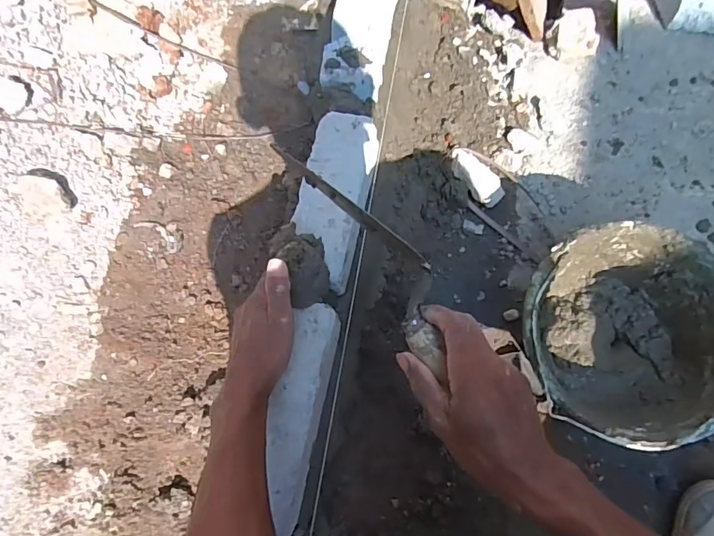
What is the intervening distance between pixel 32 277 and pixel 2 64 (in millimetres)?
336

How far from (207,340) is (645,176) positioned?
0.73 m

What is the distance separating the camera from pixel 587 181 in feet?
2.49

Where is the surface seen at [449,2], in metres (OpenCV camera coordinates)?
(0.160, -0.458, 0.829)

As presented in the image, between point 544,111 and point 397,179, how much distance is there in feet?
0.97

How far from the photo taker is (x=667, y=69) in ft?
2.65

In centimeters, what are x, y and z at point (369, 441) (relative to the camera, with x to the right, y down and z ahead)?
(1.7, 23.4, 62.9)

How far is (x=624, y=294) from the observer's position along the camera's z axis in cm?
65.6

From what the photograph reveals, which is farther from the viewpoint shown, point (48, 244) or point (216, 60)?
point (216, 60)

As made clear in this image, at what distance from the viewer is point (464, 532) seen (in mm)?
618

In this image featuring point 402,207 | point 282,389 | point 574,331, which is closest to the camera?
point 282,389

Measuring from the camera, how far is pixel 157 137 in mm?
753

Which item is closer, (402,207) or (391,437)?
(391,437)

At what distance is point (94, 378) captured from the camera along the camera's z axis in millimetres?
636

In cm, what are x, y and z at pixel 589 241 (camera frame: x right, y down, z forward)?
(28.0, -3.2, 56.6)

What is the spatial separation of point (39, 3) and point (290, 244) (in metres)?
0.63

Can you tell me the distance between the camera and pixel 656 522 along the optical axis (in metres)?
0.61

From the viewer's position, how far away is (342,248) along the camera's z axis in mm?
565

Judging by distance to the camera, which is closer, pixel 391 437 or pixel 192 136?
pixel 391 437

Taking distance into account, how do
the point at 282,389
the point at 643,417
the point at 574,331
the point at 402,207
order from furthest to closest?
1. the point at 402,207
2. the point at 574,331
3. the point at 643,417
4. the point at 282,389

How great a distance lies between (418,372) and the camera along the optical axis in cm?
37.4

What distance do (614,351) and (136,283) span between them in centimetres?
68.7

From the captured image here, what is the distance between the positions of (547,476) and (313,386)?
0.863 feet
